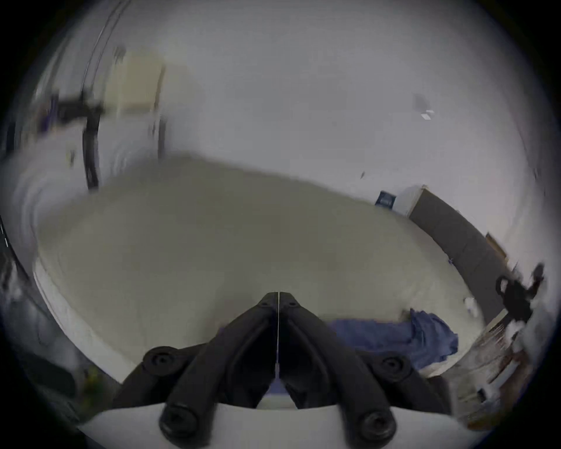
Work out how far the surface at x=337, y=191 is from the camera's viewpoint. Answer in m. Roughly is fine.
1.21

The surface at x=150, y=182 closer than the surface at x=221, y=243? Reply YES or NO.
NO

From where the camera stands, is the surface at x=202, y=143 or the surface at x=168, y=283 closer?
surface at x=168, y=283

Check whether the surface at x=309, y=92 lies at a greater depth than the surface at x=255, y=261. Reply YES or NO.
YES

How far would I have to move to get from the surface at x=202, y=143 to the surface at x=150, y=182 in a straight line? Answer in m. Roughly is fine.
0.64

